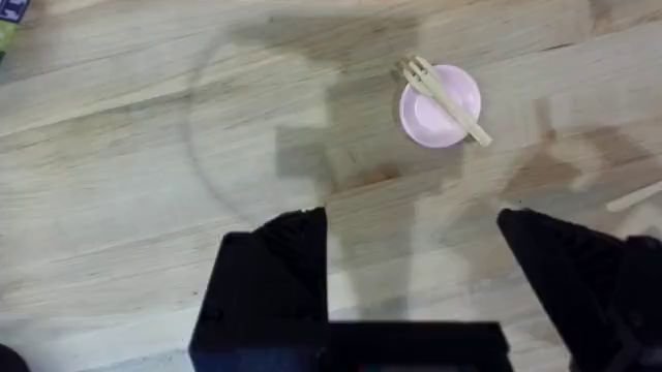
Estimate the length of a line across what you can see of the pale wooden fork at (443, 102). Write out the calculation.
Actual size ≈ 9.4 cm
Endpoints: (407, 58), (468, 132)
Size in pixels = √((468 − 407)² + (132 − 58)²) = 96 px
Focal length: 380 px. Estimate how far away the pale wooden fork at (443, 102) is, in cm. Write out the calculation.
Distance from the camera = focal length × actual size / size in pixels = 380 × 9.4 / 96 = 37.2 cm
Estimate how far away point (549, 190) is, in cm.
40.5
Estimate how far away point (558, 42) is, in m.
0.366
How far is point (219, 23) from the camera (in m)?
0.353
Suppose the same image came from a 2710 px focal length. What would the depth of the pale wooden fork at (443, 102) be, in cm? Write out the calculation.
Distance from the camera = focal length × actual size / size in pixels = 2710 × 9.4 / 96 = 265.4 cm
